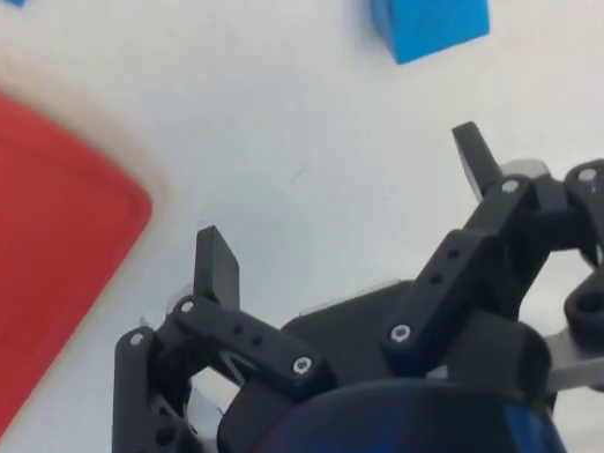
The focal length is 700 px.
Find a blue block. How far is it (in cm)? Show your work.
Pixel: (417, 28)
Opposite edges: (379, 31), (489, 31)
Size in pixels = 489 - 379 = 110 px
Actual size ~ 5.4 cm
Distance = focal length * actual size / size in pixels = 700 * 5.4 / 110 = 34.4 cm
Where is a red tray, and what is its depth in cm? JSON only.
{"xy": [1, 224], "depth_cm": 46.7}
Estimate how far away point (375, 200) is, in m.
0.484
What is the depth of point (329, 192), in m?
0.475
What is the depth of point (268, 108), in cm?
42.6
